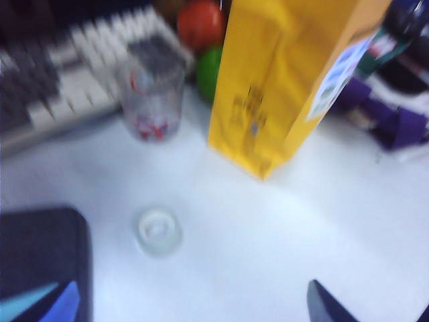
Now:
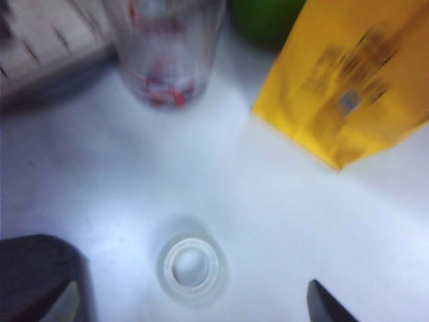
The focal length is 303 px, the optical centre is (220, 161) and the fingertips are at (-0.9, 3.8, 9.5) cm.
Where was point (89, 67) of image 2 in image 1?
[104, 116]
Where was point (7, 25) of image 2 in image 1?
[57, 89]
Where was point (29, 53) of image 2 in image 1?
[69, 107]
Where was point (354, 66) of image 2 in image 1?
[250, 105]
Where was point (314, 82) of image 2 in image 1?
[235, 118]
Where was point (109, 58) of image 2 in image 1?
[117, 111]
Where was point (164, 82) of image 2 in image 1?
[148, 121]
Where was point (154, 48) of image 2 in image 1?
[144, 104]
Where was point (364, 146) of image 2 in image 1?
[269, 158]
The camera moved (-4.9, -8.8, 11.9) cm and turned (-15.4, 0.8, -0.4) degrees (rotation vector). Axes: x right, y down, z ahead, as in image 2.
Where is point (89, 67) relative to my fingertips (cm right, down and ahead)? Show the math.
In image 1: (104, 116)
Lens distortion: small
With the camera's turn undone = (104, 116) rotated by (15.4, -0.8, 0.4) degrees = (90, 26)
Parallax in y = 26 - 67 = -41 px
Pixels from centre = 26 - 161 = -135 px
Depth = (focal length * move down - pixels from centre * move ahead) / parallax = (303 * (-8.8) - (-135) * 11.9) / (-41) = (-2666.4 - (-1606.5)) / (-41) = -1059.9 / (-41) = 25.9 cm
Right of the camera = (x - centre x) * depth / focal length = (89 - 220) * 25.9 / 303 = -11.2 cm
Down from the camera = (y - centre y) * depth / focal length = (67 - 161) * 25.9 / 303 = -8.0 cm
From the fingertips = (right, down, depth) - fingertips = (-11.2, -8.0, 25.9) - (-0.9, 3.8, 9.5) = (-10.3, -11.8, 16.4) cm
Would closing now pinch that exact spot? no
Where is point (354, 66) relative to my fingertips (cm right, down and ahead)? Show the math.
In image 1: (250, 105)
Lens distortion: small
With the camera's turn undone = (250, 105) rotated by (15.4, -0.8, 0.4) degrees = (249, 14)
Parallax in x = 249 - 354 = -105 px
Pixels from centre = 249 - 220 = 29 px
Depth = (focal length * move right - pixels from centre * move ahead) / parallax = (303 * (-4.9) - 29 * 11.9) / (-105) = (-1484.7 - 345.1) / (-105) = -1829.8 / (-105) = 17.4 cm
Right of the camera = (x - centre x) * depth / focal length = (354 - 220) * 17.4 / 303 = 7.7 cm
Down from the camera = (y - centre y) * depth / focal length = (66 - 161) * 17.4 / 303 = -5.5 cm
From the fingertips = (right, down, depth) - fingertips = (7.7, -5.5, 17.4) - (-0.9, 3.8, 9.5) = (8.6, -9.3, 7.9) cm
Would closing now pinch that exact spot? no
